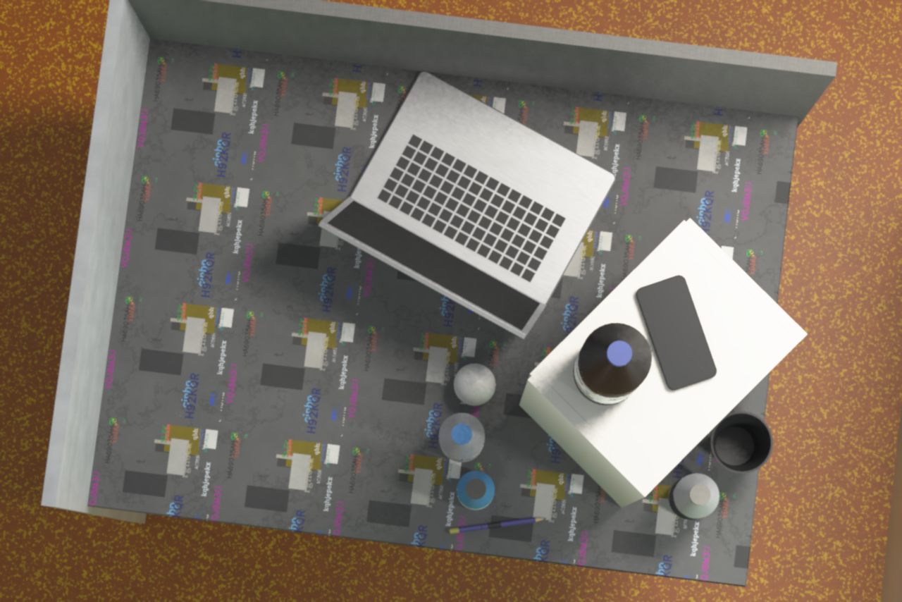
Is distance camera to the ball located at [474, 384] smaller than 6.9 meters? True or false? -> True
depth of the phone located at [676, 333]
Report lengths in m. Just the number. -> 3.76
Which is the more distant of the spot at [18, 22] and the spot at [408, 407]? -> spot at [18, 22]
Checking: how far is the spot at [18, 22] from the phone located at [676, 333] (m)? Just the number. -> 1.86
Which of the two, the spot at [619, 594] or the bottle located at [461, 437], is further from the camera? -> spot at [619, 594]
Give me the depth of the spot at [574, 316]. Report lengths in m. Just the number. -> 4.32
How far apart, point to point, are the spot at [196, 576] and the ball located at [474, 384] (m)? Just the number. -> 1.03
